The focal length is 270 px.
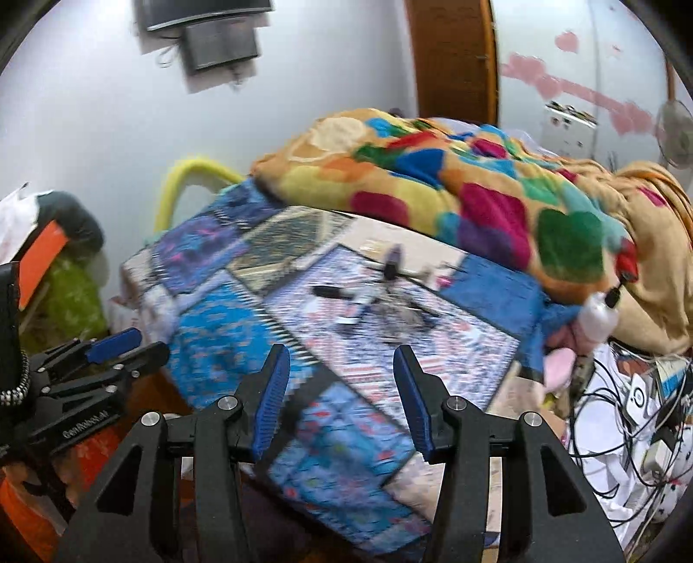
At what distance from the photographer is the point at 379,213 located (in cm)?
52.9

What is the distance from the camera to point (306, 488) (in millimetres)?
259

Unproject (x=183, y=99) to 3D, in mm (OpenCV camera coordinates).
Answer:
(-748, -902, 880)

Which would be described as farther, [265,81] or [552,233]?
[265,81]

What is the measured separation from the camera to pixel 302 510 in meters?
0.268

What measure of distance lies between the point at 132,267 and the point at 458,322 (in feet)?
2.283

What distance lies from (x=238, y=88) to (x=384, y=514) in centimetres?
167.7

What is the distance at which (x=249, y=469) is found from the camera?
1.057 feet

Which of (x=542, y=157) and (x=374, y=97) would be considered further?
(x=374, y=97)

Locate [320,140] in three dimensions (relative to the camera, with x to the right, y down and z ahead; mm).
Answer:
(-56, -443, 718)

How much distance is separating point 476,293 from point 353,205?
12.92 inches

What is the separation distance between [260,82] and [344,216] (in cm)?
128.0

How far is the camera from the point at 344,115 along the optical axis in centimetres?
76.3

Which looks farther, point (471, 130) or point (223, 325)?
point (471, 130)

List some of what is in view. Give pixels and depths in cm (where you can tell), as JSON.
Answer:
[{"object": "pen", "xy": [329, 292], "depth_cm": 38.0}, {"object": "white bottle", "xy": [600, 318]}, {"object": "quilt", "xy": [225, 338], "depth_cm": 36.3}]

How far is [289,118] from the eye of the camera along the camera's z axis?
142.0 centimetres

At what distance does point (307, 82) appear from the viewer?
4.487 ft

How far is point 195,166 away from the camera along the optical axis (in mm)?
1070
